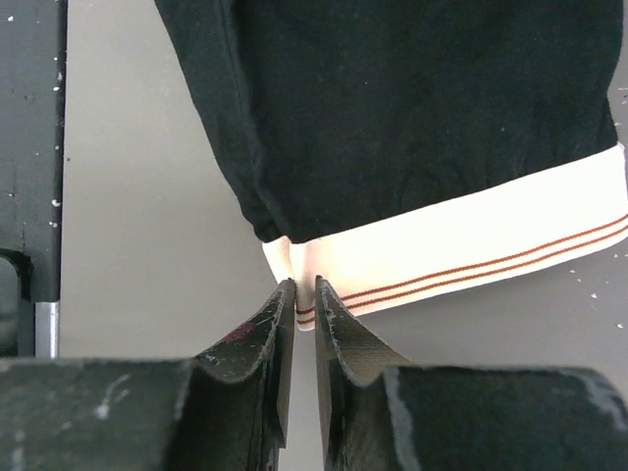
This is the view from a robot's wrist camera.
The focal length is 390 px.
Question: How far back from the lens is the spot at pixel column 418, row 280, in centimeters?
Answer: 16.1

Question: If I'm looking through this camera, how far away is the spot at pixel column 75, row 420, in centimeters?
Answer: 3.1

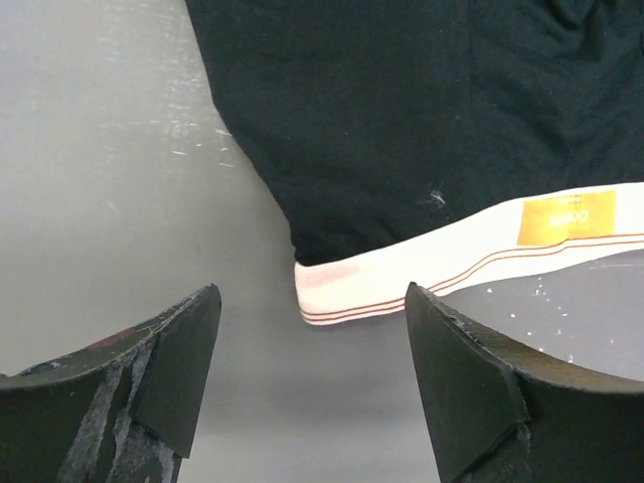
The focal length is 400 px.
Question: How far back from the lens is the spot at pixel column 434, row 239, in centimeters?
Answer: 18.5

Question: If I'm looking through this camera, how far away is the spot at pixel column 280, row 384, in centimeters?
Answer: 18.4

